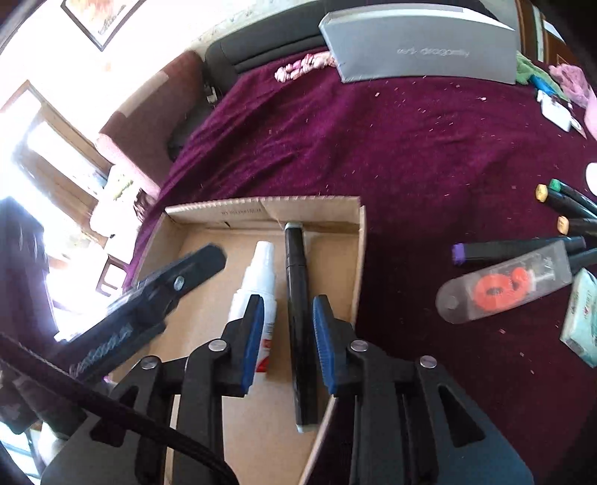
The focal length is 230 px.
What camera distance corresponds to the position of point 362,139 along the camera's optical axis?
199mm

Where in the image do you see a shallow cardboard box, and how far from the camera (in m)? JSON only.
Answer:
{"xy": [208, 212], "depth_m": 0.198}

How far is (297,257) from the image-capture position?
15.9 centimetres

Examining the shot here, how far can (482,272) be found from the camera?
0.325ft

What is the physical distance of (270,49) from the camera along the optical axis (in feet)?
3.032

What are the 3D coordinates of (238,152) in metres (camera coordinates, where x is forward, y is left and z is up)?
(0.274, 0.062, 0.120)

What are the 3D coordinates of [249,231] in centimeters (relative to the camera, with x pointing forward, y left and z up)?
(20.3, 3.3, 1.2)

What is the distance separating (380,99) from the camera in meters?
0.216

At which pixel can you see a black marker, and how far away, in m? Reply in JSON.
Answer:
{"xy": [298, 298], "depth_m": 0.145}

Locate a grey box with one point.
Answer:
(421, 49)

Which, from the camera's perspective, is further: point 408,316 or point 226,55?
point 226,55

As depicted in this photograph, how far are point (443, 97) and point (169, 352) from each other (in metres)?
0.405

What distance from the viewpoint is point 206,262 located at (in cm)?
12.4

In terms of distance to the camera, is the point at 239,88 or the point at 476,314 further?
the point at 239,88

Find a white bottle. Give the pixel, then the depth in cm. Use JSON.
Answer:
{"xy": [258, 284], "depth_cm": 15.0}

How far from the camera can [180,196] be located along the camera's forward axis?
10.88 inches

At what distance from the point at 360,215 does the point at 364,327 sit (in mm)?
71

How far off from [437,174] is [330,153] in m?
0.103

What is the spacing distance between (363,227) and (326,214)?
1.27 inches

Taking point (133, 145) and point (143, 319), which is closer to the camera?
point (143, 319)

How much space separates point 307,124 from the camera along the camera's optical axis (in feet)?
0.798
